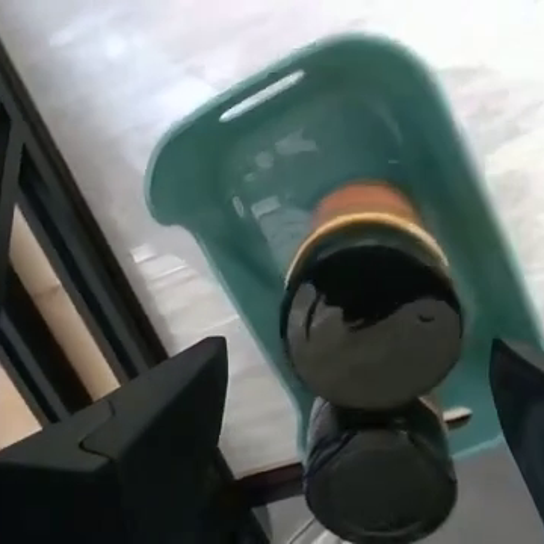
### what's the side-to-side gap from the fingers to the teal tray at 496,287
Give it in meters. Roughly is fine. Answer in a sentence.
Measured left/right from the fingertips, the teal tray at 496,287 sits 0.06 meters to the right.

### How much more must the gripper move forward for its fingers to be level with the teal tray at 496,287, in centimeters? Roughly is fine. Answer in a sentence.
Along where the gripper points, the separation between its tips and the teal tray at 496,287 is 8 centimeters.

